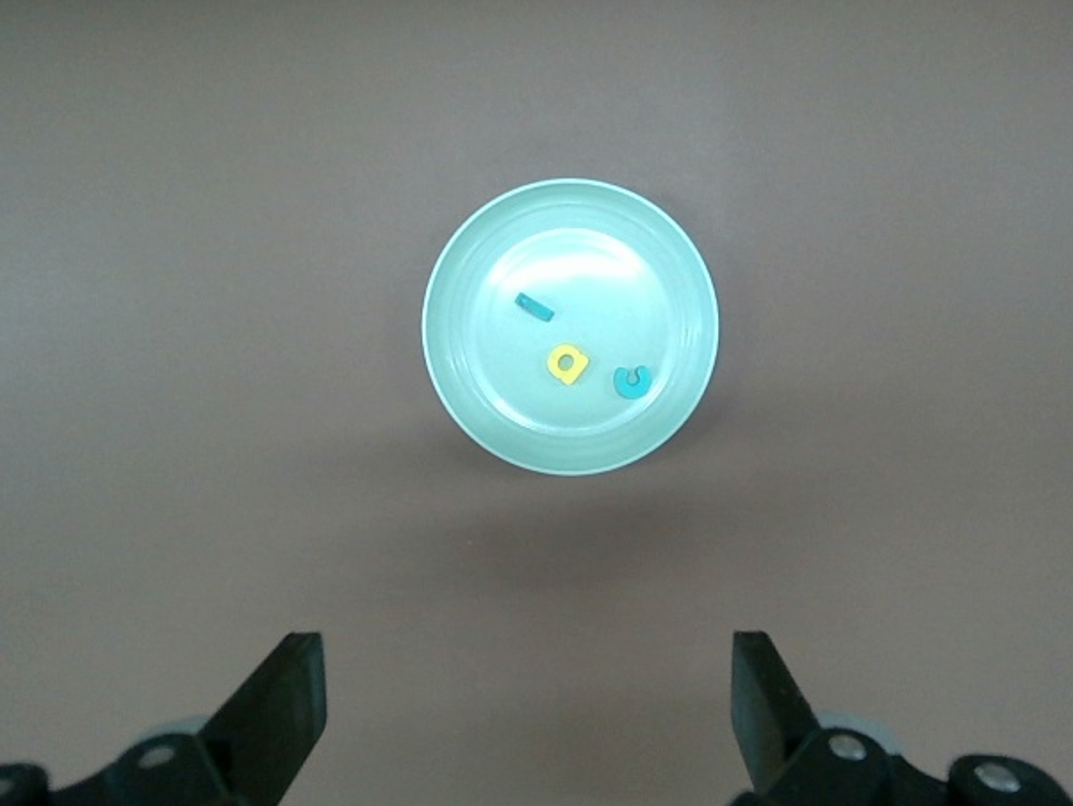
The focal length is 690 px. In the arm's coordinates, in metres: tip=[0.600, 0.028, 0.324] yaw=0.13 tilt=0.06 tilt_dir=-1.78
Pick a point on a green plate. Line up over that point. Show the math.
Green plate: at (574, 263)
Spot straight below the gripper: (568, 408)
Error right in the picture ≈ 0.006 m
Error up in the picture ≈ 0.100 m
Picture right, in the arm's axes = (cos(yaw), sin(yaw)) = (cos(0.13), sin(0.13)) = (0.992, 0.130)
Picture up, in the arm's axes = (-sin(yaw), cos(yaw)) = (-0.130, 0.992)
Move = error right × picture right + error up × picture up = 0.006 × (0.992, 0.130) + 0.100 × (-0.130, 0.992) = (-0.007, 0.100) m
New position = tip + move = (0.600, 0.028) + (-0.007, 0.100) = (0.593, 0.128) m
Length of the move = √((-0.007)² + 0.100²) = 0.100 m
Lined up already (within 0.02 m)? 0.100 ≥ 0.02, so no
